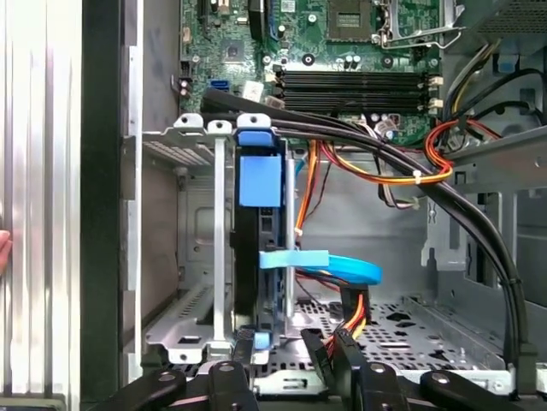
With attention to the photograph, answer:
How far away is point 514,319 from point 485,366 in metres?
0.032

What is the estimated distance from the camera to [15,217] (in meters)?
0.335

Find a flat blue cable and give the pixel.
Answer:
(342, 266)

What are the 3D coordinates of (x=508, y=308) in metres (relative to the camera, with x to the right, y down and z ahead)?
(0.139, 0.059, 0.198)

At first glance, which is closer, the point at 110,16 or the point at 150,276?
the point at 110,16

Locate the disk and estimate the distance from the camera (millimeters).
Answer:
(261, 183), 176 millimeters

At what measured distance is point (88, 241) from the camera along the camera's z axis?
0.159m

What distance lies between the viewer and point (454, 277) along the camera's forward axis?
0.294 meters

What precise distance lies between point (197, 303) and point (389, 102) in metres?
0.244

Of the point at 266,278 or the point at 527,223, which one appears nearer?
the point at 266,278

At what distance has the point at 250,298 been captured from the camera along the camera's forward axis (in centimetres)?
18.2

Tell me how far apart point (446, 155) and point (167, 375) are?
0.282 metres

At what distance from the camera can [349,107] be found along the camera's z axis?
30.9 cm

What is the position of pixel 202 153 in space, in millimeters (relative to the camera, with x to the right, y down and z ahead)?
(-50, -39, 238)

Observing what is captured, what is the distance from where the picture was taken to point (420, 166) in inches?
9.60

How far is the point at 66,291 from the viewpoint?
0.335 meters

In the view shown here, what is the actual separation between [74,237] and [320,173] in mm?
253

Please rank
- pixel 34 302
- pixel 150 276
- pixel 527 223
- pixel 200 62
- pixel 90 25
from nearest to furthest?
pixel 90 25
pixel 150 276
pixel 527 223
pixel 200 62
pixel 34 302

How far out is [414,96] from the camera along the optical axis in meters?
0.311
